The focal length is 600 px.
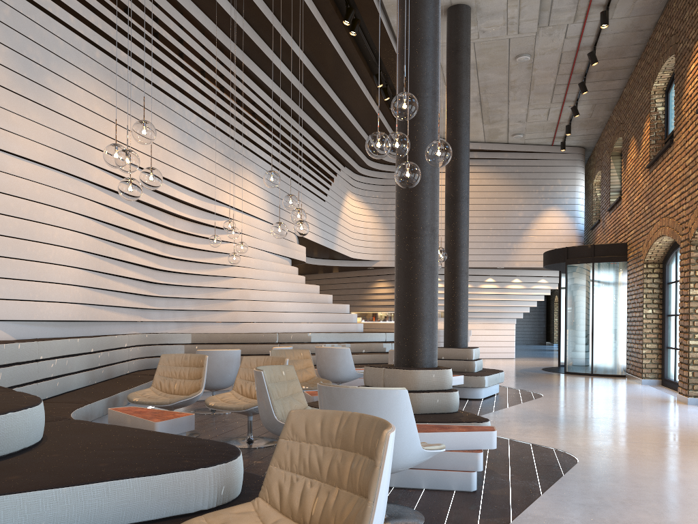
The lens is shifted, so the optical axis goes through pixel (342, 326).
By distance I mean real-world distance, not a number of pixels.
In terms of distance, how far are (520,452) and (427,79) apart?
323 cm

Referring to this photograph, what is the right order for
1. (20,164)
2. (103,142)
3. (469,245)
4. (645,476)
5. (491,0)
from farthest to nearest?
(469,245) > (491,0) > (103,142) > (20,164) > (645,476)

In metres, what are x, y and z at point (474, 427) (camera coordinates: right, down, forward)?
(0.92, 0.70, 4.17)

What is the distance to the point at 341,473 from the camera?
2.08 m

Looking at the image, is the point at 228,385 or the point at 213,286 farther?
the point at 213,286

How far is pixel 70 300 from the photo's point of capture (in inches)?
236

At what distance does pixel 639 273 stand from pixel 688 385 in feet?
10.7

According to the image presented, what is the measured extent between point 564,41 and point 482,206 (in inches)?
260

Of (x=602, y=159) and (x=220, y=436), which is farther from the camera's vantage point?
(x=602, y=159)

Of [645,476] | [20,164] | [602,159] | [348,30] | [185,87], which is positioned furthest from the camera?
[602,159]

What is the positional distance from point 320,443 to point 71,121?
514 cm

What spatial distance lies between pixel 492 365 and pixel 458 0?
915 centimetres

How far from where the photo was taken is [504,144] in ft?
55.1

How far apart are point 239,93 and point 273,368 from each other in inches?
268

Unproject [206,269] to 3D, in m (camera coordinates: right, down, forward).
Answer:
(-2.08, -0.89, 9.24)

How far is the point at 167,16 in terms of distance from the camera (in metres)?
7.68

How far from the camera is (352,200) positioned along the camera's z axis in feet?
54.3

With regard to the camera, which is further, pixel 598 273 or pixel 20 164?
pixel 598 273

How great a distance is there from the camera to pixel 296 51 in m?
10.1

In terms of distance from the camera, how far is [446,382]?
493 centimetres

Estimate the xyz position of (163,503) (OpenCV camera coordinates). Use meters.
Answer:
(-0.63, 0.62, 2.12)

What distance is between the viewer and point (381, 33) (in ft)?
33.2

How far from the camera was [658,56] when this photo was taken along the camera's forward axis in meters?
9.96
